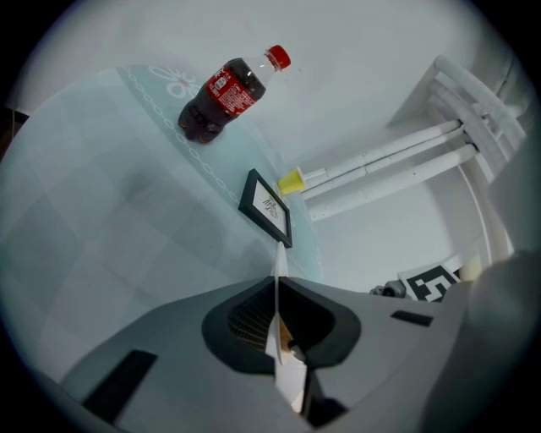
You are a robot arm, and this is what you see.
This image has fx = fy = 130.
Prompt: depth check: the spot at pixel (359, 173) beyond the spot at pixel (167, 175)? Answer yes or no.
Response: Yes.

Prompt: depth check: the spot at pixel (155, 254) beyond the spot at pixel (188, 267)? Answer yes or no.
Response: No.

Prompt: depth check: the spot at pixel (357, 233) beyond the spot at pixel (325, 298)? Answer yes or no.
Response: Yes.

